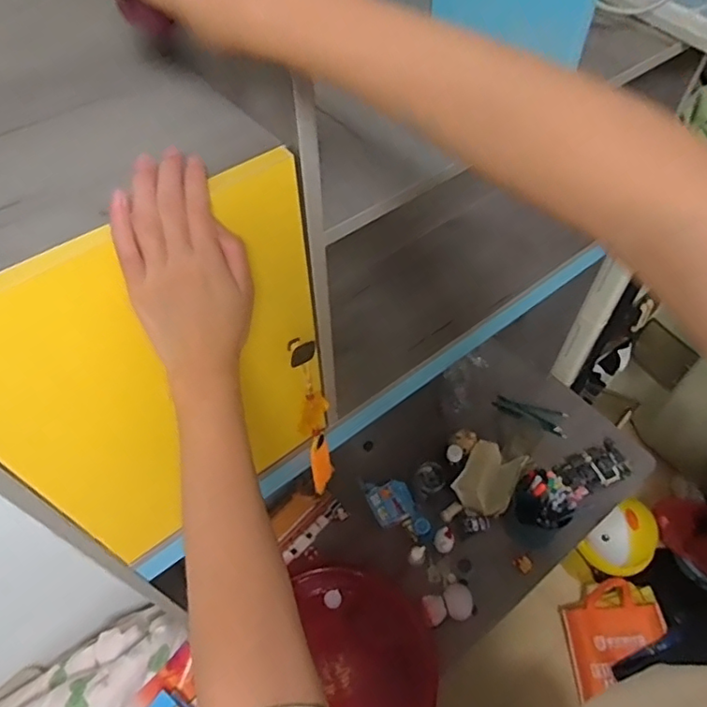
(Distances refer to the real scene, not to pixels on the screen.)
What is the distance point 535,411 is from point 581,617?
0.84 m

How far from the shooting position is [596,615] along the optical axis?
1689 millimetres

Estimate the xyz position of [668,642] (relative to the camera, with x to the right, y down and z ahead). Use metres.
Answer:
(0.931, 0.857, 1.601)

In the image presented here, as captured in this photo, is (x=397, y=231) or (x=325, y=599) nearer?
(x=397, y=231)

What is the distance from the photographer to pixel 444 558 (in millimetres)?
1127

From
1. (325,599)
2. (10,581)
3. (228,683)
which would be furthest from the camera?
(10,581)

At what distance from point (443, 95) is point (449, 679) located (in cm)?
182.7

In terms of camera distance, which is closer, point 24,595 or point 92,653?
point 92,653

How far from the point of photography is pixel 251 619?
297 millimetres

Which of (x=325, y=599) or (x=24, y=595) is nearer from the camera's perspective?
(x=325, y=599)

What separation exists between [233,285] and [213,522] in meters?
0.16

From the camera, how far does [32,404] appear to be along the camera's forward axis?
42.4 cm

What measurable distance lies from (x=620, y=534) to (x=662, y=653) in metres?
0.40

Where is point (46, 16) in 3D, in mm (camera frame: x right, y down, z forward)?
(-234, -257, 424)

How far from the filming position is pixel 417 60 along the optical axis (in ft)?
0.85

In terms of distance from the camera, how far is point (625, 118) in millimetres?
240

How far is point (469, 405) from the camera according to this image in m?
1.28

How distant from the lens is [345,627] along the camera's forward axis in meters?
1.03

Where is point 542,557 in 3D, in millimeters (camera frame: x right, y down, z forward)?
(402, 435, 1156)

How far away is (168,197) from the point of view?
356 millimetres

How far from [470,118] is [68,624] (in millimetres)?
2226

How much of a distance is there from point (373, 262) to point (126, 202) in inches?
20.85

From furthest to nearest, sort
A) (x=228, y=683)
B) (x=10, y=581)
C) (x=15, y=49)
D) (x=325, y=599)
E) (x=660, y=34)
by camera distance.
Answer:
(x=10, y=581), (x=325, y=599), (x=660, y=34), (x=15, y=49), (x=228, y=683)
